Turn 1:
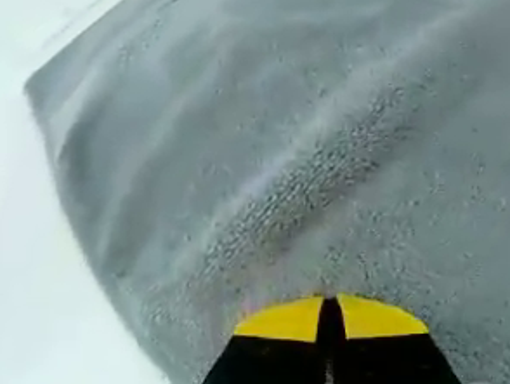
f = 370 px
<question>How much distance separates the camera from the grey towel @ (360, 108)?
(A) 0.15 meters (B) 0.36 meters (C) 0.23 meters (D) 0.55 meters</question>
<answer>A</answer>
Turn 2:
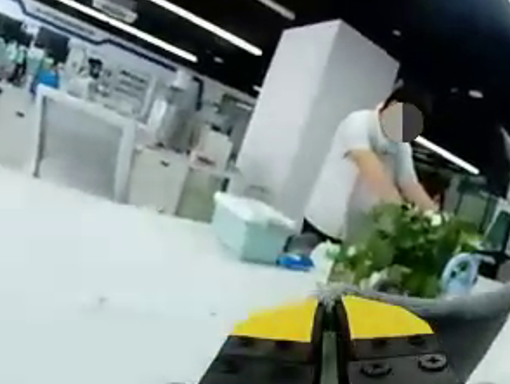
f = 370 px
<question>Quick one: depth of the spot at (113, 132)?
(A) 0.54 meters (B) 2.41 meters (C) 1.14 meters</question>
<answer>C</answer>
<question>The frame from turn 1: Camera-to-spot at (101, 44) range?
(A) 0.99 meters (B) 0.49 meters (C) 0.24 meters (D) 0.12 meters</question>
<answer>C</answer>
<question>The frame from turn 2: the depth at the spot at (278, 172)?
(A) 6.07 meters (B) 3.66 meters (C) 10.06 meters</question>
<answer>B</answer>
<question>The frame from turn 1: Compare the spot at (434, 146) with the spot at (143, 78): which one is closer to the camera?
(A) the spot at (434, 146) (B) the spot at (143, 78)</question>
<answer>A</answer>
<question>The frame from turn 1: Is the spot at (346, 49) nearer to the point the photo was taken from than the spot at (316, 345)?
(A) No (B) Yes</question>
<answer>A</answer>
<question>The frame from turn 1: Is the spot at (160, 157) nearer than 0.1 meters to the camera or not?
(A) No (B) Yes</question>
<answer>A</answer>
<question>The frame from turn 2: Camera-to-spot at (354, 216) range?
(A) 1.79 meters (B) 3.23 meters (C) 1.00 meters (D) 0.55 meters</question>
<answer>A</answer>
